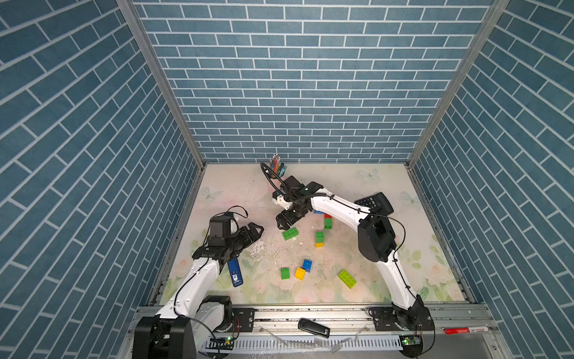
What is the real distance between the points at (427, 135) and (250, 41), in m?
0.926
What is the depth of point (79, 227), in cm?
56.6
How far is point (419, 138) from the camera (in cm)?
115.1
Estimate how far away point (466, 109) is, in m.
0.872
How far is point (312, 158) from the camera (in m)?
1.255
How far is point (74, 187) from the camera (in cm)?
55.2
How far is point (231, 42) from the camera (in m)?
0.803
